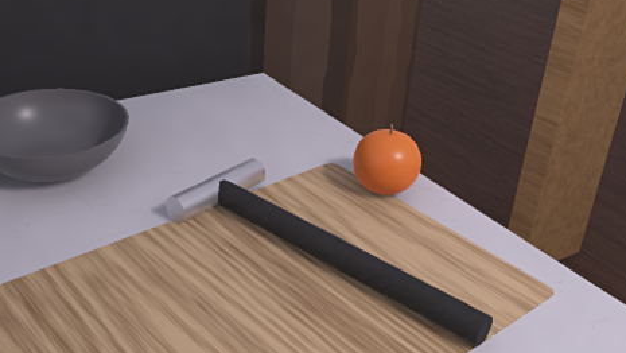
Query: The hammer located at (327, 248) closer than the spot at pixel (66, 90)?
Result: yes
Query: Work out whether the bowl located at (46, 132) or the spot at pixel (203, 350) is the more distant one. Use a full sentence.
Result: For the bowl located at (46, 132) versus the spot at pixel (203, 350), the deeper object is the bowl located at (46, 132).
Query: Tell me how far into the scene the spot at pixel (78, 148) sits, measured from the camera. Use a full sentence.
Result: Relative to the camera, the spot at pixel (78, 148) sits at a depth of 799 mm.
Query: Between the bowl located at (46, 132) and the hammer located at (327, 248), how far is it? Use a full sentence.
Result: Measured point to point, the hammer located at (327, 248) and the bowl located at (46, 132) are 363 mm apart.
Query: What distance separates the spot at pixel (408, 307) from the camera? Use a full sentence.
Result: The spot at pixel (408, 307) lies at roughly 611 mm from the camera.
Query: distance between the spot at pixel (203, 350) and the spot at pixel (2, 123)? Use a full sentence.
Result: The segment joining the spot at pixel (203, 350) and the spot at pixel (2, 123) has a length of 389 mm.
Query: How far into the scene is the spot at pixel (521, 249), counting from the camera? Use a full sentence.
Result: From the lens, the spot at pixel (521, 249) is about 709 mm away.
